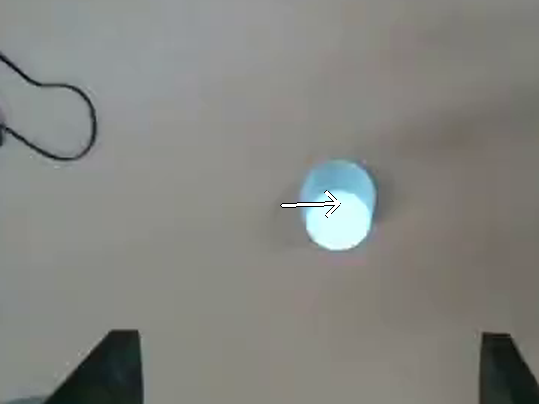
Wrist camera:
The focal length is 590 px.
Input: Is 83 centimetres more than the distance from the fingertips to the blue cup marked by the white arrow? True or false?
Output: true
